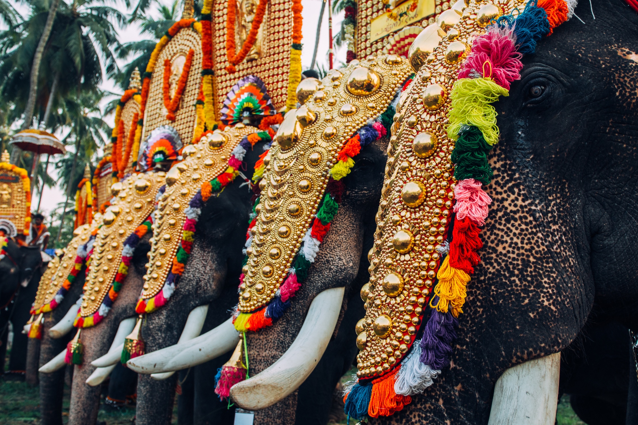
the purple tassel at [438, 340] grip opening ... 0.07 m.
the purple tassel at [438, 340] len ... 0.14 m.
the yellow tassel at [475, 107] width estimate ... 0.12 m.
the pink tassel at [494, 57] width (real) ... 0.15 m.
